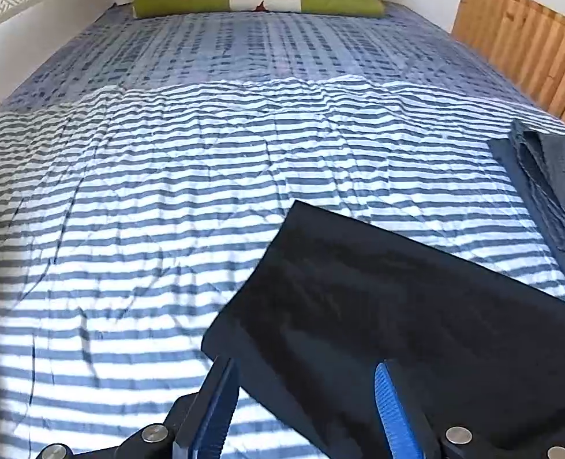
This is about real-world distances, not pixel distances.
the spot at (517, 40) ↔ the spot at (337, 275) distance = 41.3 inches
the spot at (431, 17) rearward offset from the spot at (517, 40) = 26.7 inches
the spot at (201, 79) distance from viewpoint = 25.0 inches
camera depth of the spot at (337, 275) = 12.3 inches
the spot at (73, 369) camera depth = 9.6 inches
